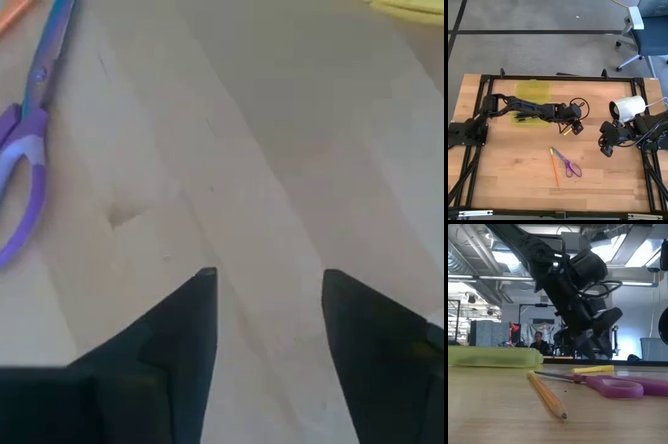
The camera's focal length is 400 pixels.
> From the jaws, how far left or right is the scissors located at (6, 185)? Answer in a sentence.
The lateral shift required before the jaws line up with the scissors located at (6, 185) is 14.8 cm to the left.
> The scissors located at (6, 185): how far in front of the fingers, along the direction the hand points? Answer in a sentence.
The approach-axis offset between the TCP and the scissors located at (6, 185) is 13.7 cm.
